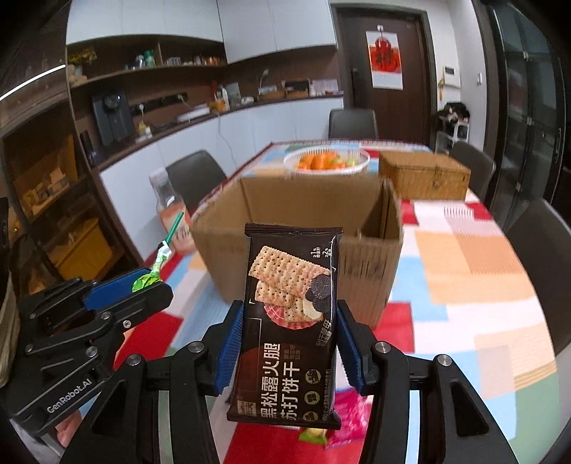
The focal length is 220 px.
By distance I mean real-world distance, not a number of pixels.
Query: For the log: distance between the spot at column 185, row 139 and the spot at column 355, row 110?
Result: 126 cm.
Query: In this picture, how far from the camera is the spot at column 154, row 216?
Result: 100 cm.
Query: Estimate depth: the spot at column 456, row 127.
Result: 132 cm.
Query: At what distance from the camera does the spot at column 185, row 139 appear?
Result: 114 cm.
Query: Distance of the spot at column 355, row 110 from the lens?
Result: 142 cm.
